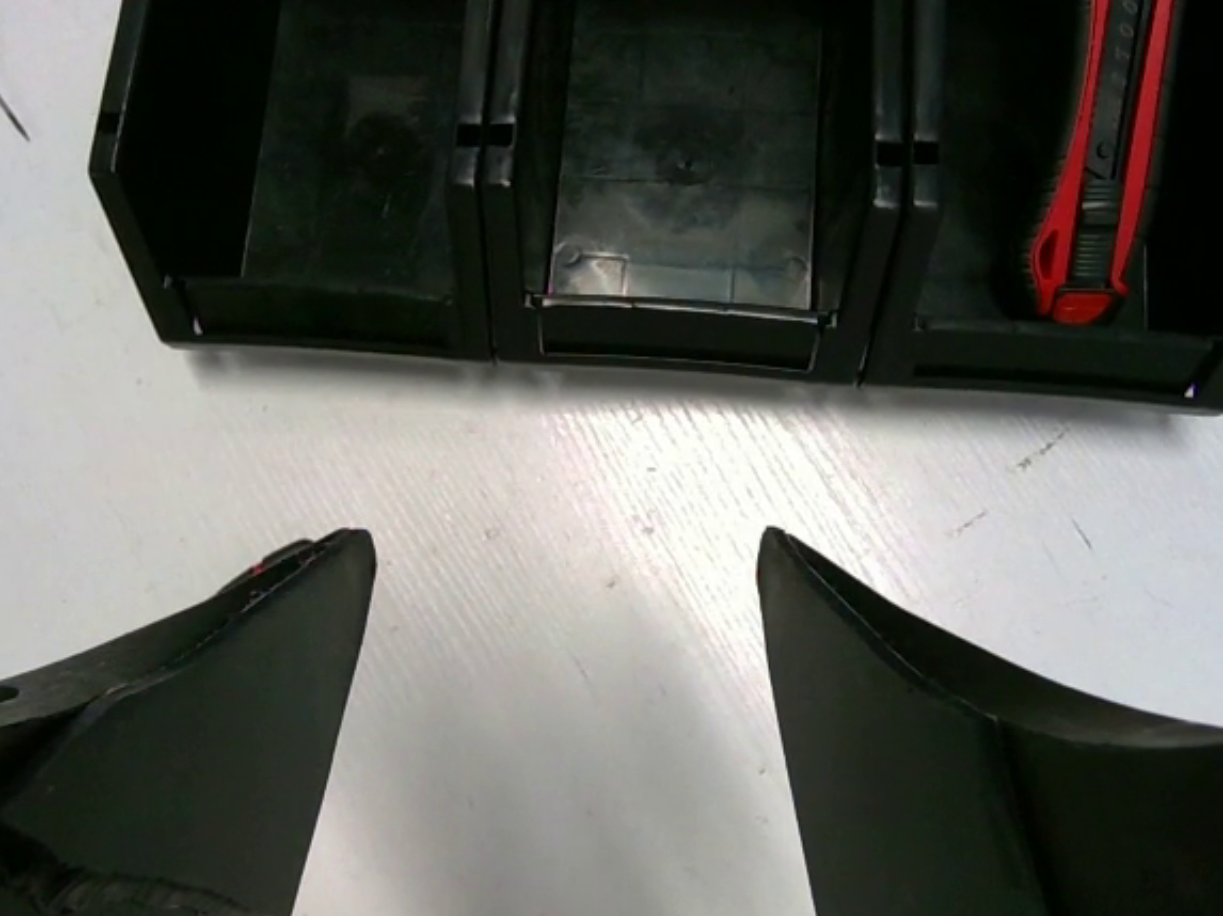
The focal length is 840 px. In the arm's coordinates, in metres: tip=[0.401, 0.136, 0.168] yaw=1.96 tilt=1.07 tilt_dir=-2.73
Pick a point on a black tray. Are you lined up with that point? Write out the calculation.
Black tray: pixel (502, 150)
Where the gripper would land if it went straight down: (600, 586)
Error right in the picture: about -0.026 m
Error up in the picture: about 0.122 m
Picture right, in the arm's axes = (cos(yaw), sin(yaw)) = (cos(1.96), sin(1.96)) = (-0.379, 0.925)
Picture up, in the arm's axes = (-sin(yaw), cos(yaw)) = (-0.925, -0.379)
Move = error right * picture right + error up * picture up = -0.026 * (-0.379, 0.925) + 0.122 * (-0.925, -0.379) = (-0.103, -0.070) m
Goal = tip + move = (0.401, 0.136) + (-0.103, -0.070) = (0.298, 0.066) m
Distance to move = sqrt((-0.103)^2 + (-0.070)^2) = 0.125 m
Lined up (within 0.02 m)? 0.125 >= 0.02, so no
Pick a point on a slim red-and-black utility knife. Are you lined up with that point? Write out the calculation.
Slim red-and-black utility knife: pixel (1110, 129)
Where the gripper would land if it went straight down: (600, 586)
Error right in the picture: about 0.168 m
Error up in the picture: about 0.146 m
Picture right, in the arm's axes = (cos(yaw), sin(yaw)) = (cos(1.96), sin(1.96)) = (-0.379, 0.925)
Picture up, in the arm's axes = (-sin(yaw), cos(yaw)) = (-0.925, -0.379)
Move = error right * picture right + error up * picture up = 0.168 * (-0.379, 0.925) + 0.146 * (-0.925, -0.379) = (-0.199, 0.100) m
Goal = tip + move = (0.401, 0.136) + (-0.199, 0.100) = (0.202, 0.236) m
Distance to move = sqrt((-0.199)^2 + 0.100^2) = 0.223 m
Lined up (within 0.02 m)? 0.223 >= 0.02, so no
